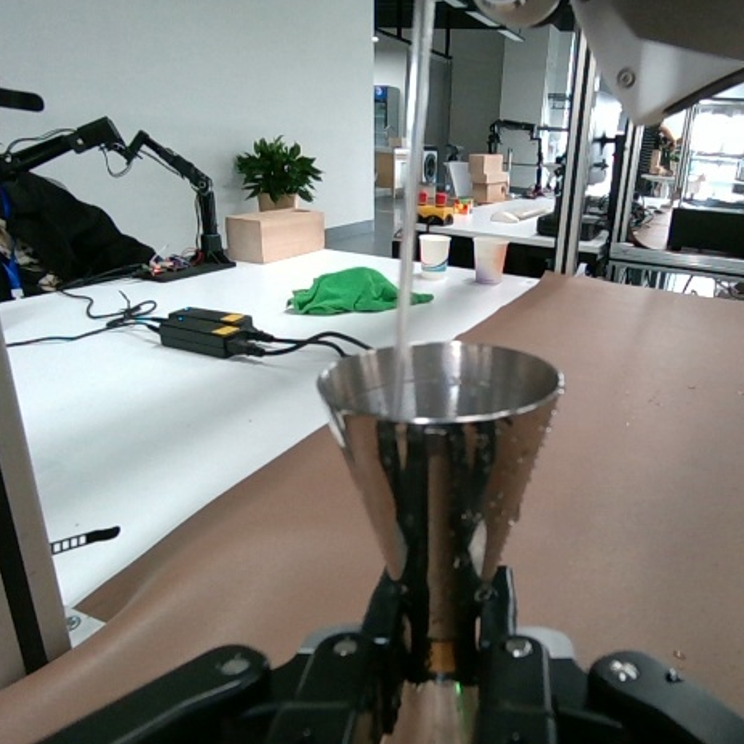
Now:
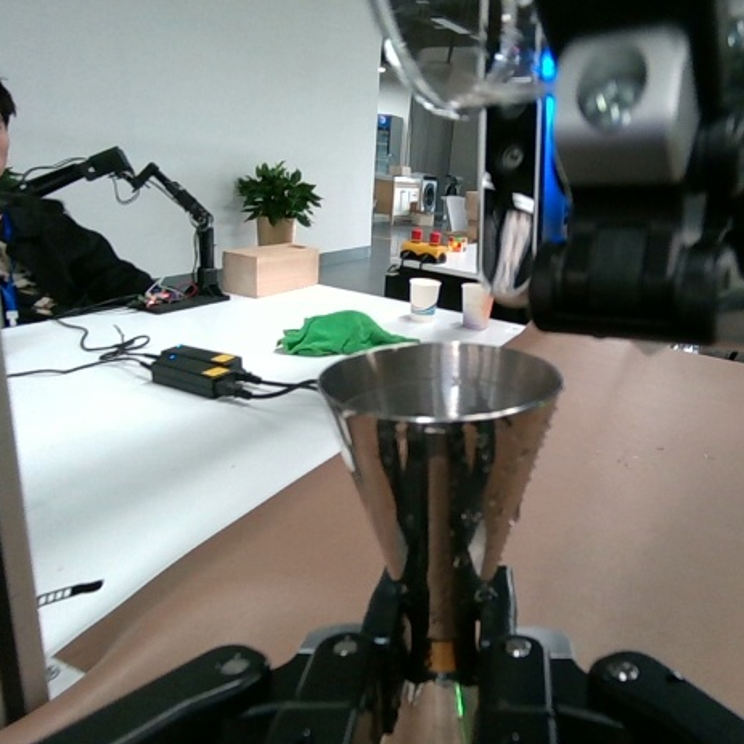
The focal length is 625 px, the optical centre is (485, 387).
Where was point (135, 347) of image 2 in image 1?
[142, 313]
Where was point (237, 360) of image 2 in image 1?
[247, 319]
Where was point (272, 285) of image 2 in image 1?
[278, 250]
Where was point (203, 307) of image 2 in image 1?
[209, 274]
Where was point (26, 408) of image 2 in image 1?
[35, 374]
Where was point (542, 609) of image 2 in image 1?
[584, 545]
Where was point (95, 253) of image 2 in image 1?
[96, 228]
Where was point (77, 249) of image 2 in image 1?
[78, 225]
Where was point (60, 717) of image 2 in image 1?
[83, 664]
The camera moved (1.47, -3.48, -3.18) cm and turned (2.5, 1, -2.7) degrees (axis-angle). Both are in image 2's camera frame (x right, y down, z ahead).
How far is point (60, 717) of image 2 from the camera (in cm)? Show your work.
In image 1: (83, 664)
Lens distortion: small
Without the rotation = (83, 664) rotated by (-2.5, -1, 2.7) degrees = (45, 680)
Parallax in y = 680 - 717 = -37 px
Pixels from centre = 680 - 387 = 293 px
Depth = (focal length × move down - pixels from centre × move ahead) / parallax = (625 × (-3.48) - 293 × (-3.18)) / (-37) = (-2175 - (-931.74)) / (-37) = -1243.26 / (-37) = 33.6 cm
